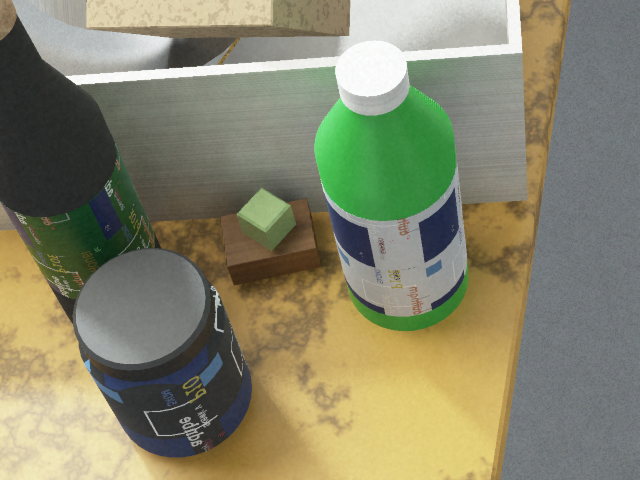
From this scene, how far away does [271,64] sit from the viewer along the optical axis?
663mm

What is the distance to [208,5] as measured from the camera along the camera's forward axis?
66.7 cm

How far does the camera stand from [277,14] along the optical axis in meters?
0.653

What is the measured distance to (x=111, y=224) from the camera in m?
0.663

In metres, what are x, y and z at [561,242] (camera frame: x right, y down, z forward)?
(0.307, 0.003, 1.790)

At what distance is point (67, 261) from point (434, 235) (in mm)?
175

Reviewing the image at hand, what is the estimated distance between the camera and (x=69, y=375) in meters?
0.727

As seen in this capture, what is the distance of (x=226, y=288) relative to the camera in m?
0.742

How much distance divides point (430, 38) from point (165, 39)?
155 millimetres

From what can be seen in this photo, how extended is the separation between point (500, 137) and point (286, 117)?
107 mm

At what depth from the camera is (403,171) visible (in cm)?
60.9

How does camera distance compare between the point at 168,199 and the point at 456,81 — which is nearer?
the point at 456,81

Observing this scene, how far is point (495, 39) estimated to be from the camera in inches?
31.66

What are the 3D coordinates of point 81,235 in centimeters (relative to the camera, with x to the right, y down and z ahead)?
(-11.1, -0.2, 65.6)

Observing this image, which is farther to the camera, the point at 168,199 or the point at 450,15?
the point at 450,15

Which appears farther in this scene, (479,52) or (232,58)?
(232,58)

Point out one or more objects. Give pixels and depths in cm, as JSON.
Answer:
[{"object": "jar", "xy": [162, 352], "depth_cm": 61.6}]

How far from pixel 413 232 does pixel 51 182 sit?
16.3 centimetres
